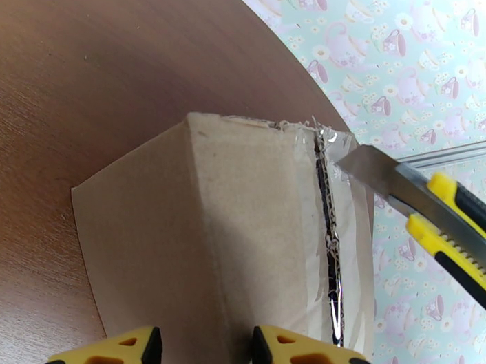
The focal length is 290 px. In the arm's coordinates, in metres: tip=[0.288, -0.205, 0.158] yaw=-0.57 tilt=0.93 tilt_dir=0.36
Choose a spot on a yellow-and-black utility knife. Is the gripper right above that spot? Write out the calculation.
Yellow-and-black utility knife: pixel (449, 223)
Spot straight below the gripper: (216, 332)
Offset right in the picture ≈ 0.056 m
Offset up in the picture ≈ 0.033 m
Picture right, in the arm's axes = (cos(yaw), sin(yaw)) = (cos(-0.57), sin(-0.57)) = (0.842, -0.540)
Picture up, in the arm's axes = (-sin(yaw), cos(yaw)) = (0.540, 0.842)
Move = offset right × picture right + offset up × picture up = 0.056 × (0.842, -0.540) + 0.033 × (0.540, 0.842) = (0.065, -0.002) m
Target = tip + move = (0.288, -0.205) + (0.065, -0.002) = (0.353, -0.207) m
Length of the move = √(0.065² + (-0.002)²) = 0.065 m
Lined up (within 0.02 m)? 0.065 ≥ 0.02, so no
